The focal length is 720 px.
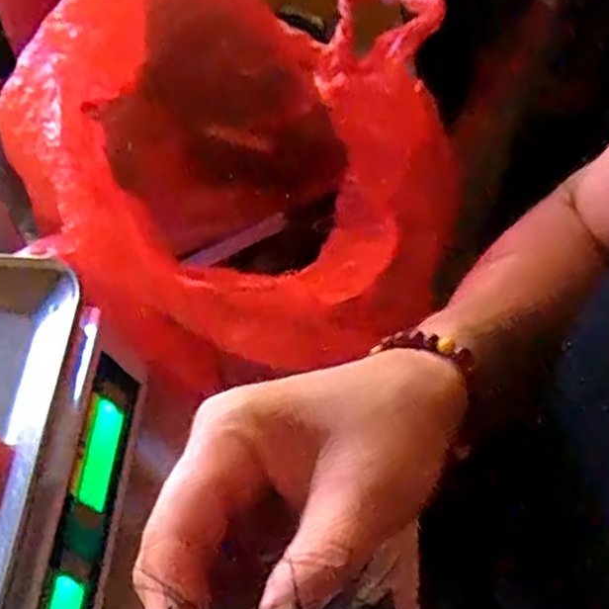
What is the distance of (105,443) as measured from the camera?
0.362m

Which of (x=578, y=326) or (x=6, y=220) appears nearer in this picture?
(x=578, y=326)

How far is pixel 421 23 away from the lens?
15.51 inches

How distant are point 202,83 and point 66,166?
0.863ft

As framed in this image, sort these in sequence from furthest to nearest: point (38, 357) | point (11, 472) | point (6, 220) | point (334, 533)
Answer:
point (6, 220) > point (38, 357) > point (11, 472) > point (334, 533)

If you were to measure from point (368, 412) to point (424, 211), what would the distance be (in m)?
0.271

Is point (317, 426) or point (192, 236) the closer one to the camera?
point (317, 426)

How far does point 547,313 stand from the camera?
31.7cm

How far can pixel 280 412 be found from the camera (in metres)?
0.202

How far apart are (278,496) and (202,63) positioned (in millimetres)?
381

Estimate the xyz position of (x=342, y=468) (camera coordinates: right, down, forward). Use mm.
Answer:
(10, 44, 190)

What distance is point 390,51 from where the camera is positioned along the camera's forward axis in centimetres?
39.2

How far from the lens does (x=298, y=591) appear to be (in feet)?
0.537

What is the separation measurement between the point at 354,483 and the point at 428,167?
29.1 cm

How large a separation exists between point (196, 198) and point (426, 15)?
22.6cm

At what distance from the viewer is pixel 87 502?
13.29 inches

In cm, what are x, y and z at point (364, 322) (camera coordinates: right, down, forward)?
(3.9, 1.2, 47.7)

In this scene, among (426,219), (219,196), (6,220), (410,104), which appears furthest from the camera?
(219,196)

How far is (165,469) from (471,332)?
0.681ft

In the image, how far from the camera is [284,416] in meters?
0.200

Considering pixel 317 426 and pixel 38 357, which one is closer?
pixel 317 426

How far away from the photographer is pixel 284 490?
0.192 m

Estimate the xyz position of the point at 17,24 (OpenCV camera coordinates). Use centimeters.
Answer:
(-22.5, -21.9, 58.6)
